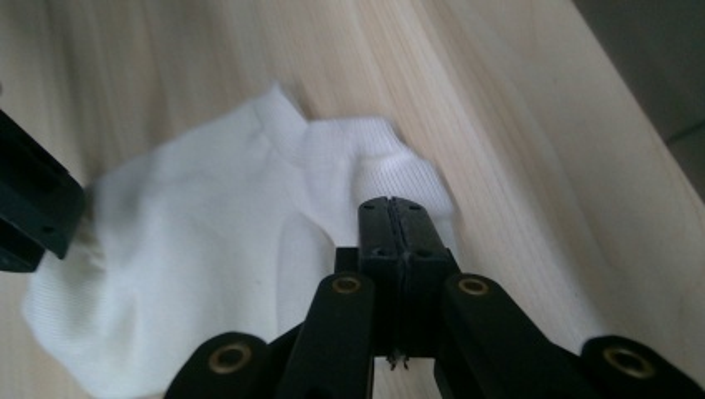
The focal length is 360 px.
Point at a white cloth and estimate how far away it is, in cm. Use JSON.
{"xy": [218, 220], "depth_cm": 12.8}
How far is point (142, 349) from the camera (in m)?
0.123
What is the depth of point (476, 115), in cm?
12.0
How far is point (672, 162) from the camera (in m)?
0.107
